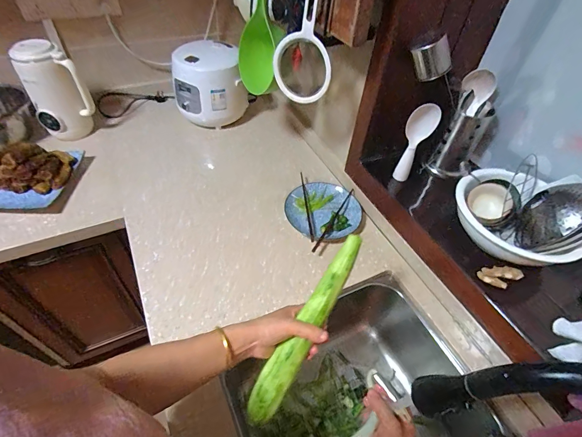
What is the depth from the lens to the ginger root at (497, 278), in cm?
62.6
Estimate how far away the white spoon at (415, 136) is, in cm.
74.9
